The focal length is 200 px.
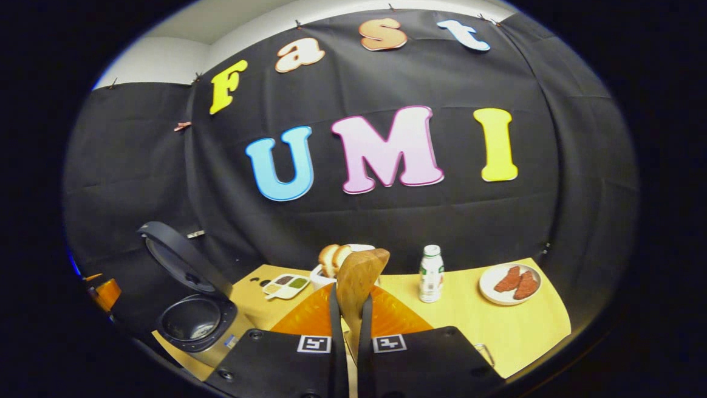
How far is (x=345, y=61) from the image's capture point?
61.0 centimetres

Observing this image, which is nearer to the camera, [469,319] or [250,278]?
[469,319]

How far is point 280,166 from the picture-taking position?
739 millimetres

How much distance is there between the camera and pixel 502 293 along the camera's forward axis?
0.359 meters

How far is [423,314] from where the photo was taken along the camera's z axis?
0.410m

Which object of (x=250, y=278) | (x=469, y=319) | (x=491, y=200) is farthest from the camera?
(x=250, y=278)

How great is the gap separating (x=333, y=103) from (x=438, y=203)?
574 millimetres

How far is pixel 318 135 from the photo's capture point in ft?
2.262

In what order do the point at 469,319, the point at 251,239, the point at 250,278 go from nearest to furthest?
the point at 469,319, the point at 250,278, the point at 251,239

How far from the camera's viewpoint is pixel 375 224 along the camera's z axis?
2.332 feet

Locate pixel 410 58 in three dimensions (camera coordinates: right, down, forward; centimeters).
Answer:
(23.1, -64.4, 56.0)

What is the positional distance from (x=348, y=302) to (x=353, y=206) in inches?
24.17

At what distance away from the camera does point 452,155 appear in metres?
0.603

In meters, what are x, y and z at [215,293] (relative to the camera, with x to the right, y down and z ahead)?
(-0.314, 0.247, 0.307)

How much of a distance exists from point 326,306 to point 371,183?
23.98 inches

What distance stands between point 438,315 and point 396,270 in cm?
34.3

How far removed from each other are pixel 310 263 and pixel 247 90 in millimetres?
986

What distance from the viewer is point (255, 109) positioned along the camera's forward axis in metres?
0.715

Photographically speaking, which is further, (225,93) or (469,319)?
(225,93)

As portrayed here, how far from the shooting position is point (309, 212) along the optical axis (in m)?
0.756

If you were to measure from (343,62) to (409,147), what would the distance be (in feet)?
1.613

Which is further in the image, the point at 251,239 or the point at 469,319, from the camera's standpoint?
the point at 251,239

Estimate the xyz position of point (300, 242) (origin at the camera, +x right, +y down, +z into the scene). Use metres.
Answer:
(-0.226, 0.209, 0.790)
